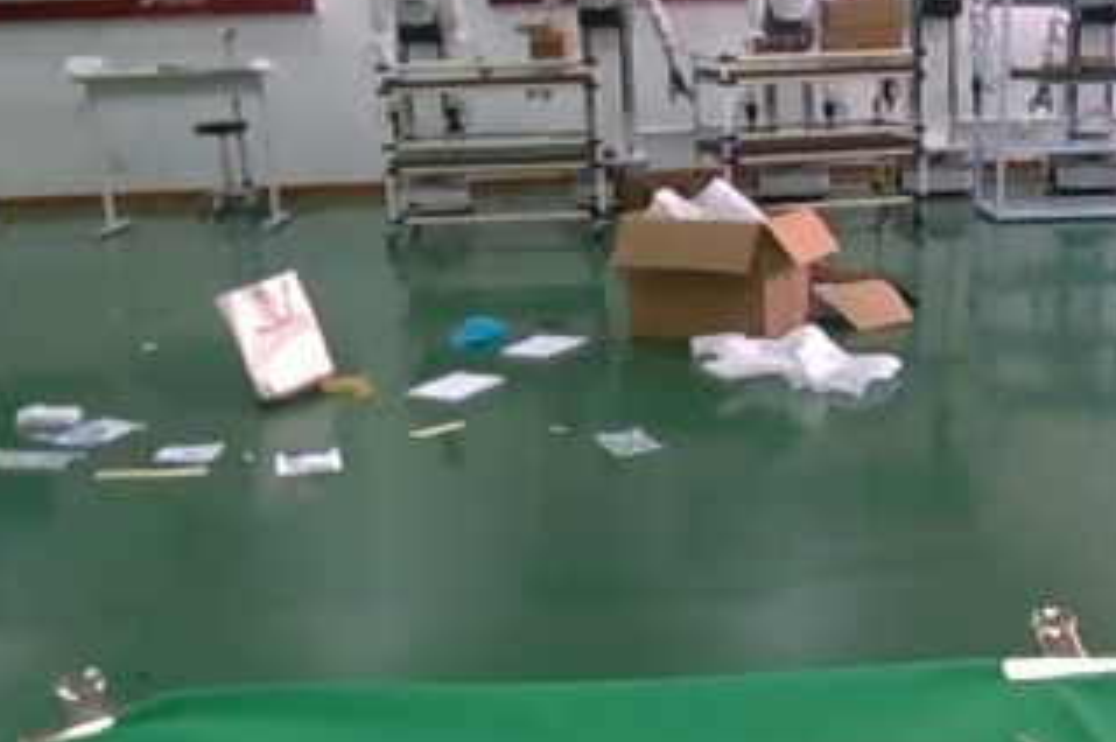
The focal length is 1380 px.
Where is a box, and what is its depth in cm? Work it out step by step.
Position in the image: (701, 274)
Edges: (624, 274), (806, 274)
Apparent span = 806 - 624 = 182 px
Physical span ≈ 61.7 cm
Depth = focal length · physical span / apparent span = 1380 · 61.7 / 182 = 467.8 cm
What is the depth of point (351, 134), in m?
7.273
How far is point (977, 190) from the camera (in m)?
7.277
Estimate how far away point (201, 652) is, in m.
2.451
